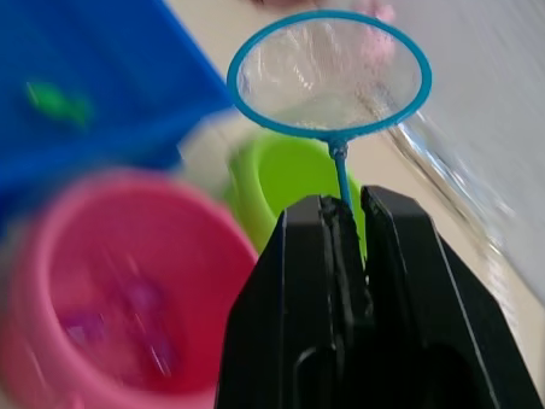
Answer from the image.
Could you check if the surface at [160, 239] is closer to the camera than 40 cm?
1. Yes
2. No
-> 1. Yes
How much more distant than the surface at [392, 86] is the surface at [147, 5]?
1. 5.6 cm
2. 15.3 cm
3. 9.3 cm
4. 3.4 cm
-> 2. 15.3 cm
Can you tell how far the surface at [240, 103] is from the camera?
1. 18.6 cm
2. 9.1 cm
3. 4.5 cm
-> 1. 18.6 cm
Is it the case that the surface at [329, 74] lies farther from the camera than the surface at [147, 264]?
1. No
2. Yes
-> 1. No
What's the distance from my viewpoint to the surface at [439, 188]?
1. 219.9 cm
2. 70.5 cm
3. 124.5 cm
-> 2. 70.5 cm
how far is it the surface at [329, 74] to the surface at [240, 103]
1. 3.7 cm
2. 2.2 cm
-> 1. 3.7 cm
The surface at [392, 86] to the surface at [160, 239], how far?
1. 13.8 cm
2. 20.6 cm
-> 1. 13.8 cm
